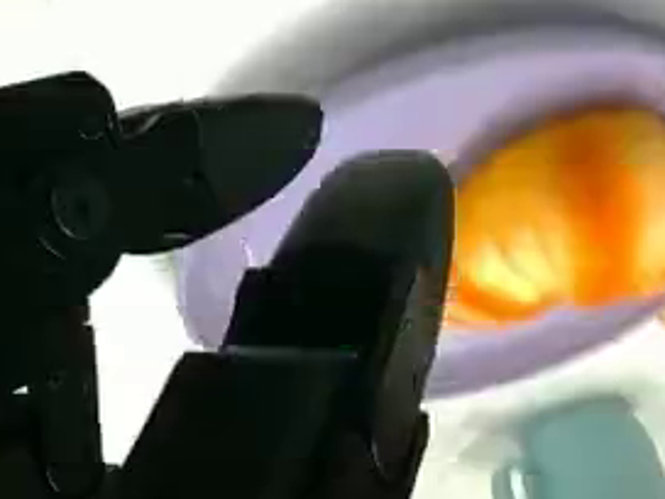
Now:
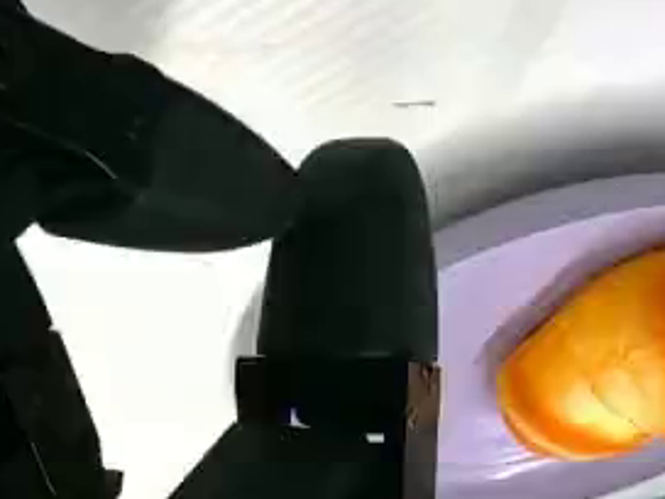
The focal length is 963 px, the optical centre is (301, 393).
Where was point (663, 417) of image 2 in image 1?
[565, 284]
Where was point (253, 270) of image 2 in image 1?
hidden
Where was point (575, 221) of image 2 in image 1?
[484, 62]
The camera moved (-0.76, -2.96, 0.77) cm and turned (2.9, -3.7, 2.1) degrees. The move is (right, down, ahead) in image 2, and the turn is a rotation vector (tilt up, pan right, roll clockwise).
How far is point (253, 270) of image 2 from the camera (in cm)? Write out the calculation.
Same point in image 1: hidden, so can't triangulate
Depth ≈ 26.1 cm
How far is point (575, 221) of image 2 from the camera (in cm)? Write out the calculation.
Same point in image 1: (484, 62)
Lens distortion: small
Corrected for the turn = (484, 62) rotated by (-2.9, 3.7, -2.1) degrees = (534, 104)
Shift in y = 104 - 221 = -117 px
Pixels from centre = 104 - 393 = -289 px
Depth = (focal length · move down - pixels from centre · move ahead) / shift = (963 · (-2.96) - (-289) · 0.77) / (-117) = (-2850.48 - (-222.53)) / (-117) = -2627.95 / (-117) = 22.5 cm
